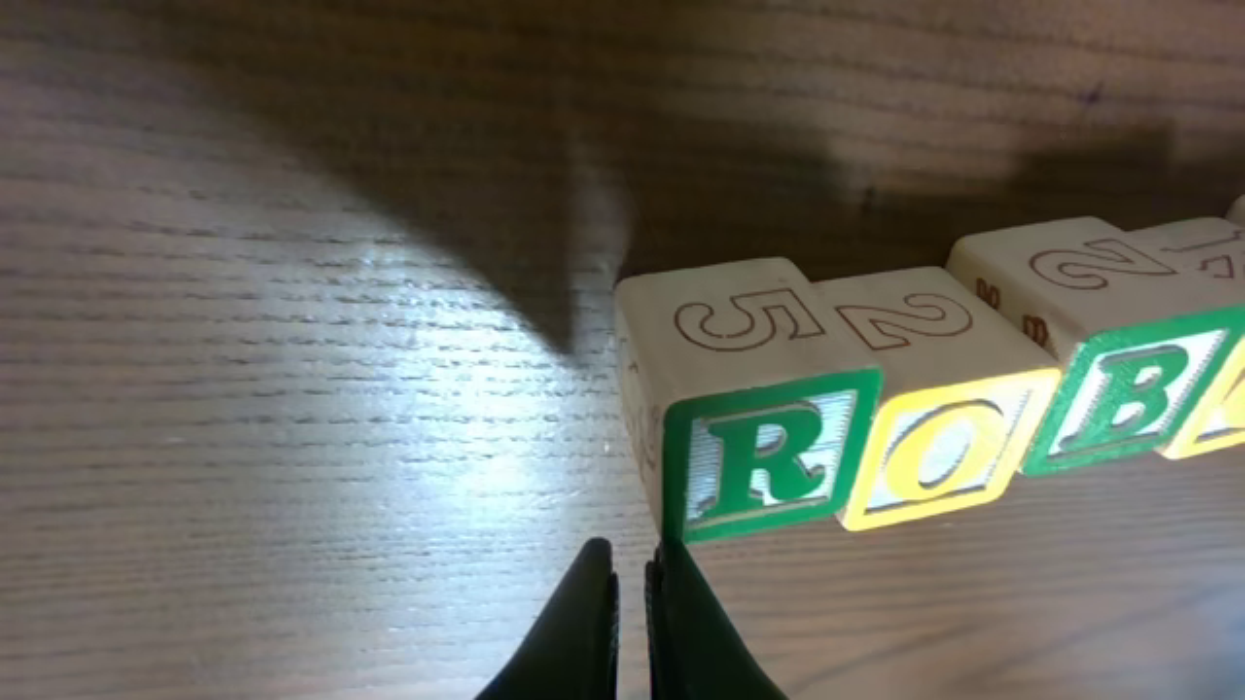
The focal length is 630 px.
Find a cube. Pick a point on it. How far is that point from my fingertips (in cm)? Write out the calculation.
Where the fingertips would meet: pixel (620, 574), depth ≈ 9.5 cm
Cube: pixel (749, 387), depth ≈ 7.6 cm
Forward = object depth − fingertip depth = 7.6 − 9.5 = -1.9 cm
Right of the fingertips ≈ 1.6 cm
Down from the fingertips ≈ -2.9 cm
Straight-line distance = √(forward² + right² + down²) = √((-1.9)² + 1.6² + (-2.9)²) = 3.8 cm
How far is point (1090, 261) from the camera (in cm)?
10.0
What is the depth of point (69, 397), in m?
0.091
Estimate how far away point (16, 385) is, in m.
0.088
